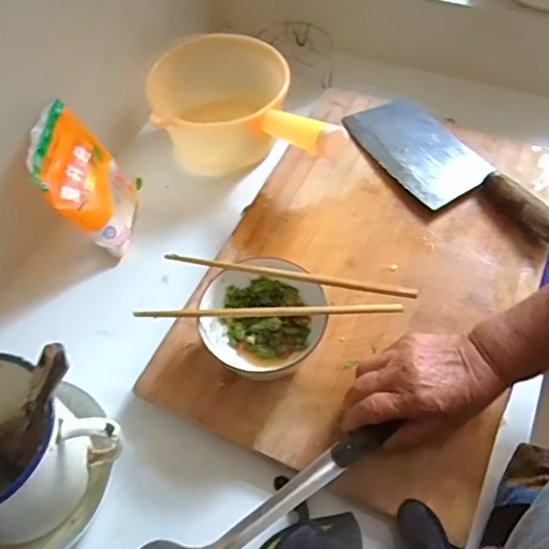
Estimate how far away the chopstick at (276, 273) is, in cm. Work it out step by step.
Opposite edges: (164, 256), (418, 294)
Physical size ≈ 23.6 cm
Apparent size = √((418 - 164)² + (294 - 256)²) = 257 px
Focal length ≈ 550 px
Depth = focal length × physical size / apparent size = 550 × 23.6 / 257 = 50.5 cm
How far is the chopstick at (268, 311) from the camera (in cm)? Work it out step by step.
Opposite edges: (134, 316), (403, 308)
Physical size ≈ 23.8 cm
Apparent size = √((403 - 134)² + (316 - 308)²) = 269 px
Depth = focal length × physical size / apparent size = 550 × 23.8 / 269 = 48.7 cm
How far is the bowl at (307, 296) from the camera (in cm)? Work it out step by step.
Opposite edges: (198, 319), (329, 318)
Physical size ≈ 12.4 cm
Apparent size = √((329 - 198)² + (319 - 318)²) = 131 px
Depth = focal length × physical size / apparent size = 550 × 12.4 / 131 = 52.1 cm
